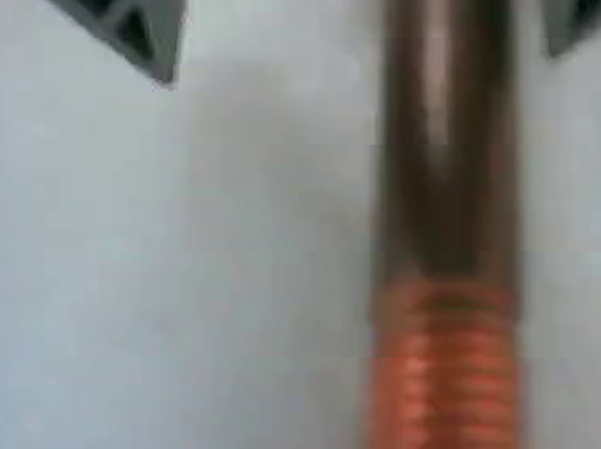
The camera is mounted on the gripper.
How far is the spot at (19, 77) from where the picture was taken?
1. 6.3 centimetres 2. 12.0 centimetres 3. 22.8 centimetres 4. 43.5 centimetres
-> 2. 12.0 centimetres
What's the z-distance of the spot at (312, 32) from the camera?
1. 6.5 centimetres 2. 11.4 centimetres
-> 2. 11.4 centimetres
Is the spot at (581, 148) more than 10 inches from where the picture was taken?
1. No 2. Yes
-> 1. No
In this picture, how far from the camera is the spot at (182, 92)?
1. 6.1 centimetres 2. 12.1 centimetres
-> 2. 12.1 centimetres
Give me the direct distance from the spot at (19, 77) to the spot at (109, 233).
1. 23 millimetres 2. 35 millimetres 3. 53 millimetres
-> 2. 35 millimetres
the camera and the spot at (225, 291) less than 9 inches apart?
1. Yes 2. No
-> 1. Yes
